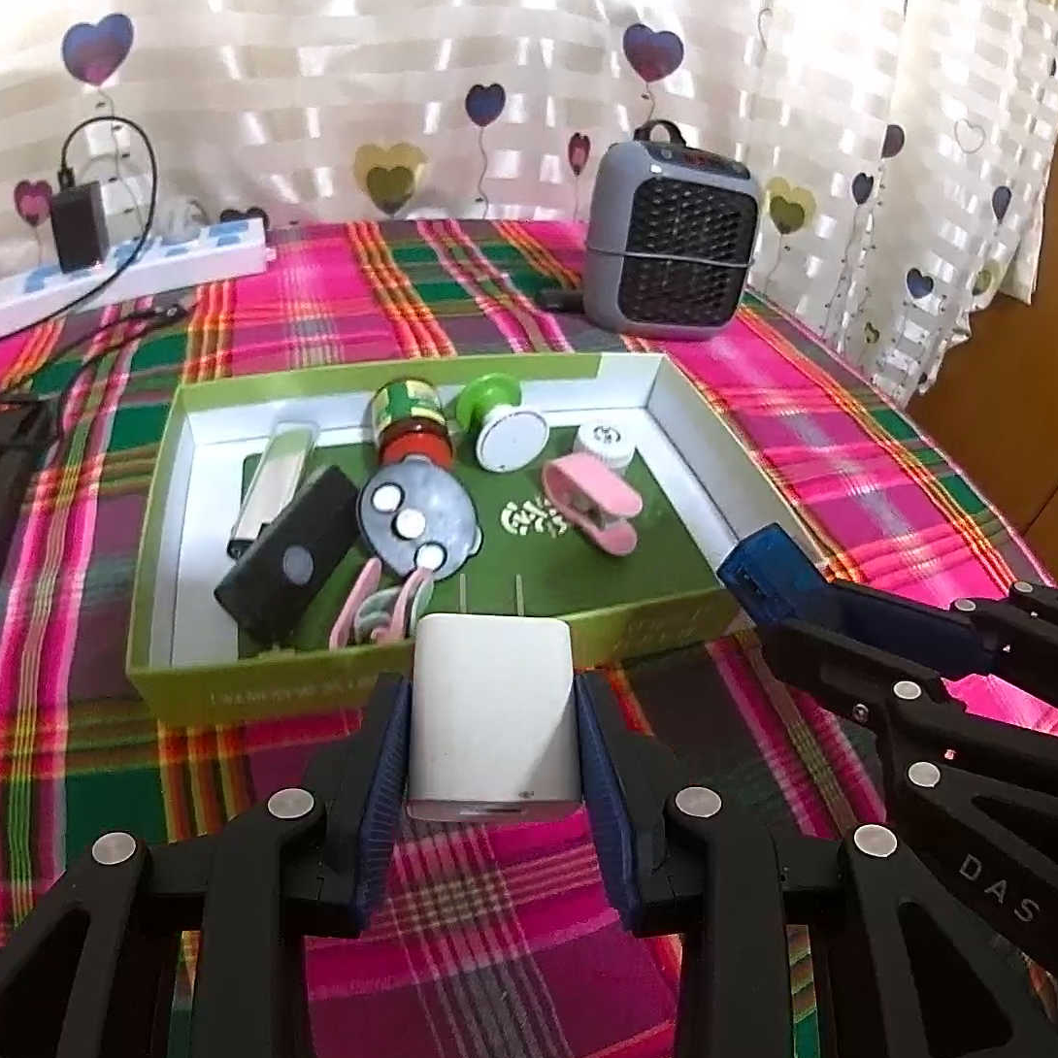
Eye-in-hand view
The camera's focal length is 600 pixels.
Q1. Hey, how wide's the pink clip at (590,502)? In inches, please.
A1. 1.1 inches

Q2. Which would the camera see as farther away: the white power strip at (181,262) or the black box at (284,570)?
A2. the white power strip

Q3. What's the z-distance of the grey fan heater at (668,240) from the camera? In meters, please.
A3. 0.320 meters

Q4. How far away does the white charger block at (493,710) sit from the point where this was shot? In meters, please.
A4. 0.110 meters

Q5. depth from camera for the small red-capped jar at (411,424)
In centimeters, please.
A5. 23.2 centimeters

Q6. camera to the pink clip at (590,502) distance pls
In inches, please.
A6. 9.4 inches

